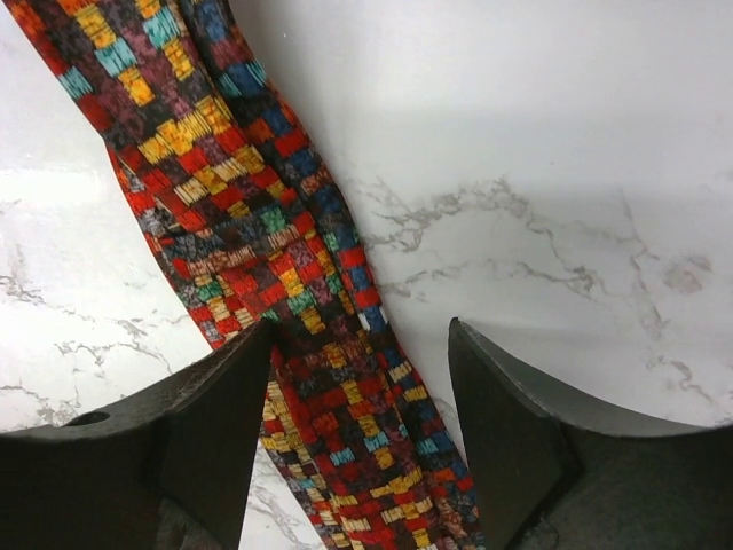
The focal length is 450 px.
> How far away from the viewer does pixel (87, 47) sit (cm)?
11.8 cm
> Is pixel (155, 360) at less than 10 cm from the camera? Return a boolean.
False
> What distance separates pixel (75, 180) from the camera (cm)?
15.1 cm
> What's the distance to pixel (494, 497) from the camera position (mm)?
102 mm
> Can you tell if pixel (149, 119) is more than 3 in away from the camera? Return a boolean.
True
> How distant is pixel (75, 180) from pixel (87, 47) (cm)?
5.1 cm
